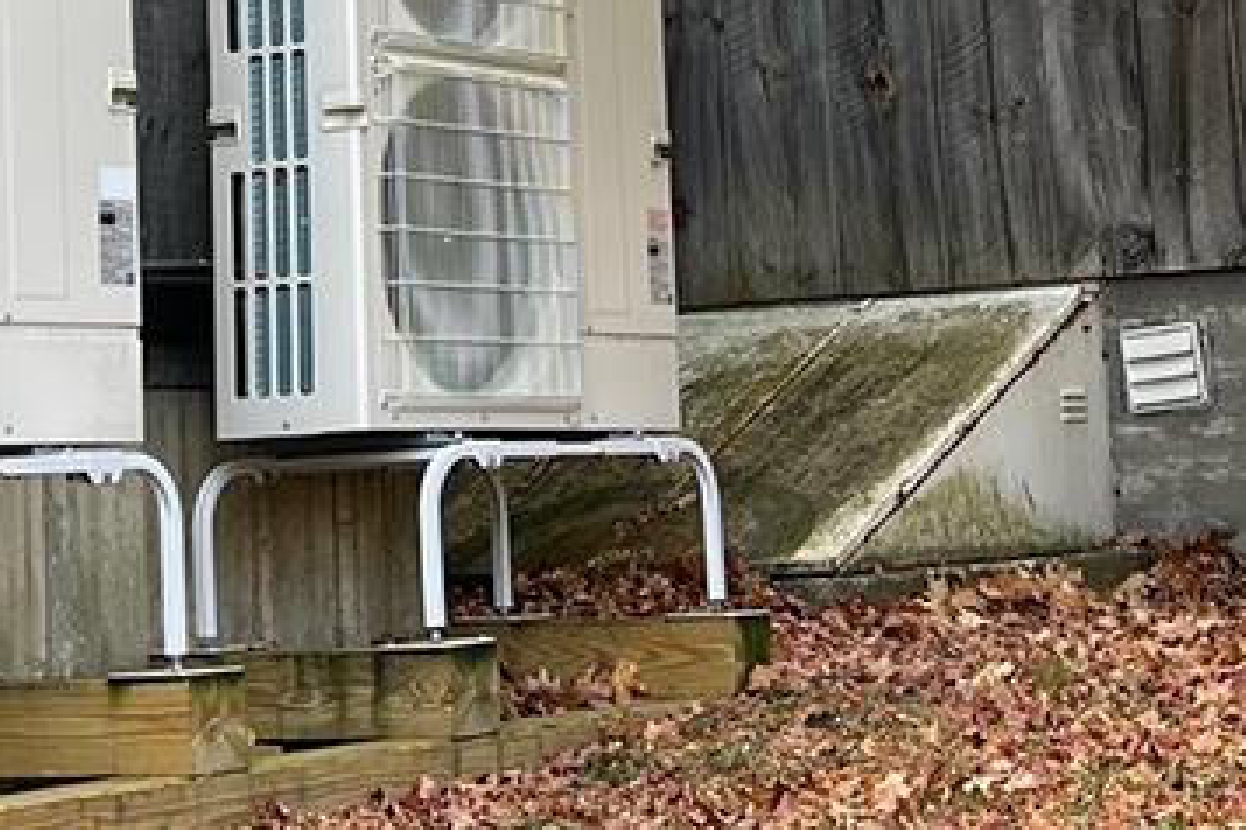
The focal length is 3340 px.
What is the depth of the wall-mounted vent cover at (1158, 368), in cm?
837.5
